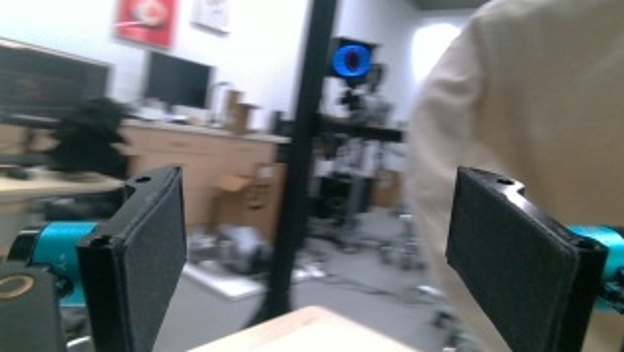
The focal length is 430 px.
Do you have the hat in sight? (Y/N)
N
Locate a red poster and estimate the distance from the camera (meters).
<148, 6>, 3.19 m
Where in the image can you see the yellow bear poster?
can't see any yellow bear poster
